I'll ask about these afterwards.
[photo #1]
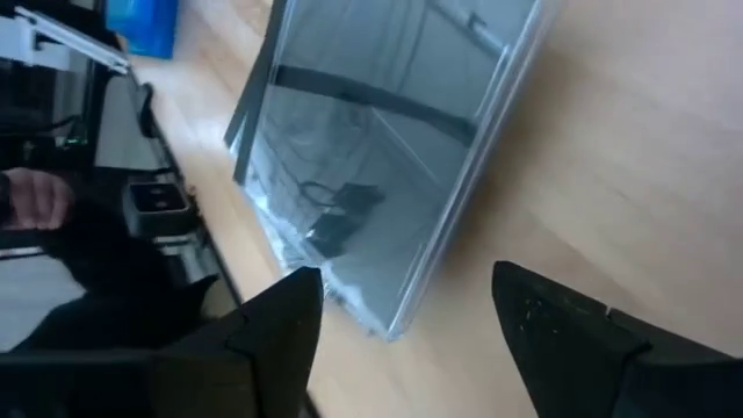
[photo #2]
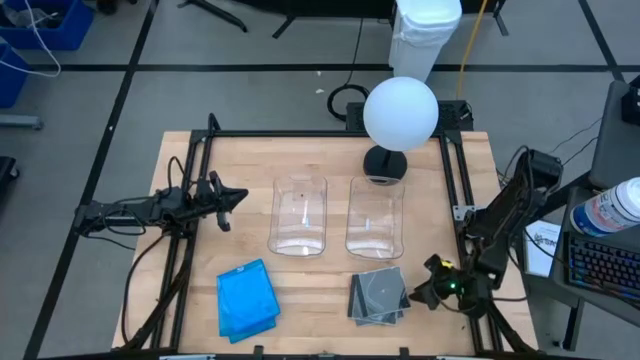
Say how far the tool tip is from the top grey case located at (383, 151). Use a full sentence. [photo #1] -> The distance from the fingertips to the top grey case located at (383, 151) is 6 centimeters.
